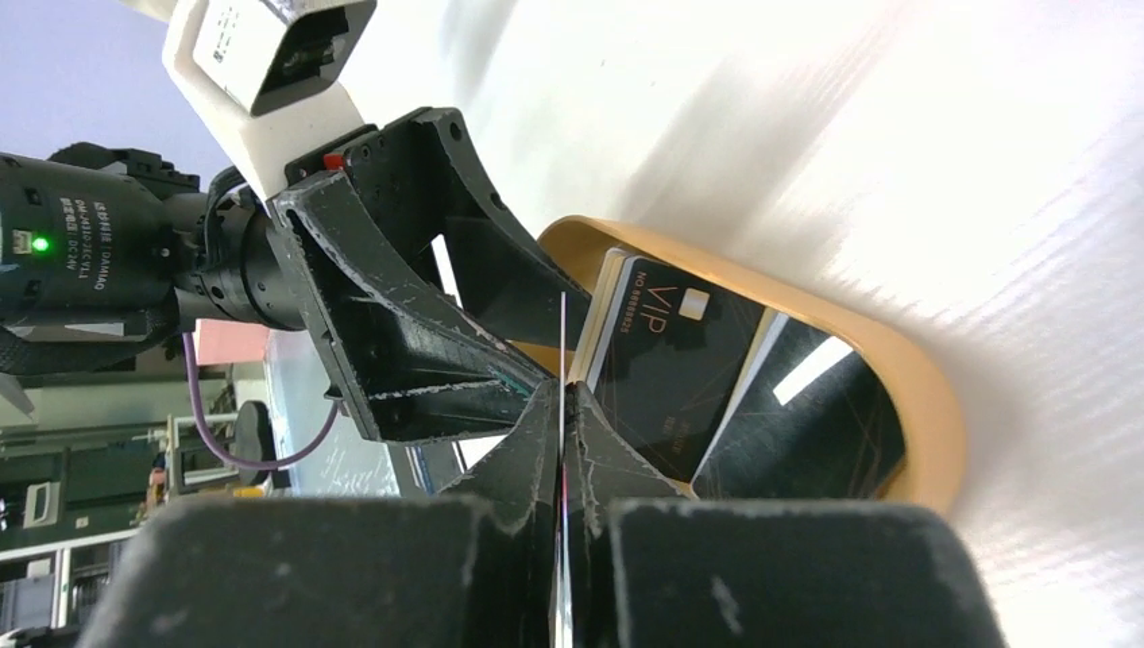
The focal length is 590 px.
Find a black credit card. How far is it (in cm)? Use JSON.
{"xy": [677, 338], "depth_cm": 22.3}
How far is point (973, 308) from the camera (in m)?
0.166
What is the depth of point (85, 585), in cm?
299.9
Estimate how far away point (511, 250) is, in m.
0.237
